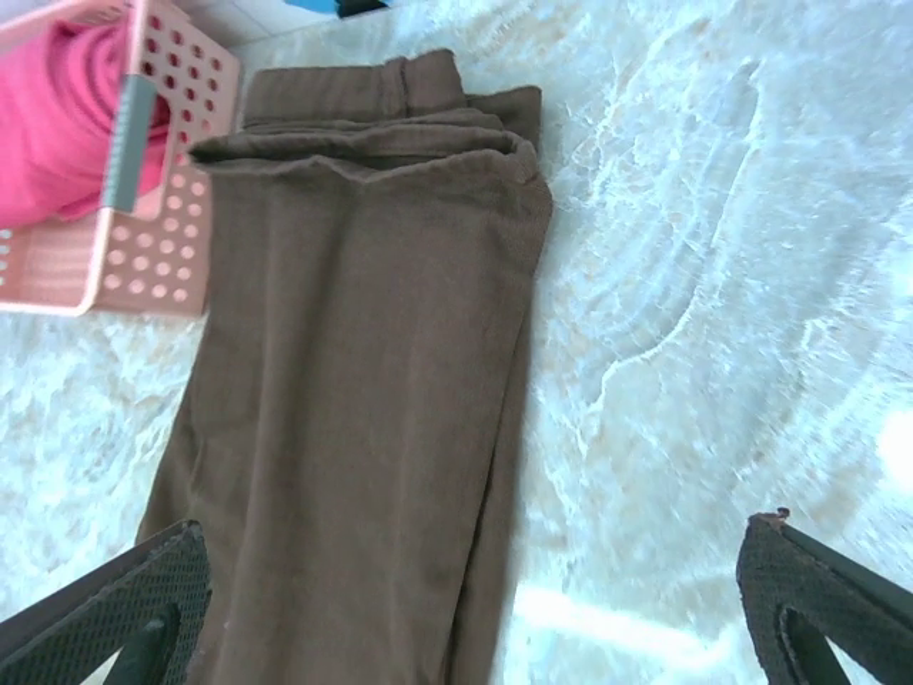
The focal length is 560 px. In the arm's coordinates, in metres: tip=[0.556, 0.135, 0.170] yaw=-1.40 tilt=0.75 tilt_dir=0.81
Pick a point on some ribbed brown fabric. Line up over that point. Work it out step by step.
Ribbed brown fabric: at (344, 448)
Going straight down, the gripper lands at: (662, 464)
Offset right in the picture ≈ -0.158 m
Offset up in the picture ≈ 0.006 m
Picture right, in the arm's axes = (cos(yaw), sin(yaw)) = (cos(-1.40), sin(-1.40)) = (0.170, -0.985)
Picture up, in the arm's axes = (-sin(yaw), cos(yaw)) = (0.985, 0.170)
Move = offset right × picture right + offset up × picture up = -0.158 × (0.170, -0.985) + 0.006 × (0.985, 0.170) = (-0.021, 0.157) m
New position = tip + move = (0.556, 0.135) + (-0.021, 0.157) = (0.535, 0.292) m
Distance to move = √((-0.021)² + 0.157²) = 0.158 m
Lined up to begin with (within 0.02 m)? 0.158 ≥ 0.02, so no
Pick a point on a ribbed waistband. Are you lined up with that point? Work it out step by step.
Ribbed waistband: at (401, 89)
Going straight down, the gripper lands at: (662, 464)
Offset right in the picture ≈ -0.116 m
Offset up in the picture ≈ 0.193 m
Picture right, in the arm's axes = (cos(yaw), sin(yaw)) = (cos(-1.40), sin(-1.40)) = (0.170, -0.985)
Picture up, in the arm's axes = (-sin(yaw), cos(yaw)) = (0.985, 0.170)
Move = offset right × picture right + offset up × picture up = -0.116 × (0.170, -0.985) + 0.193 × (0.985, 0.170) = (0.170, 0.147) m
New position = tip + move = (0.556, 0.135) + (0.170, 0.147) = (0.726, 0.282) m
Distance to move = √(0.170² + 0.147²) = 0.225 m
Lined up (within 0.02 m)? 0.225 ≥ 0.02, so no
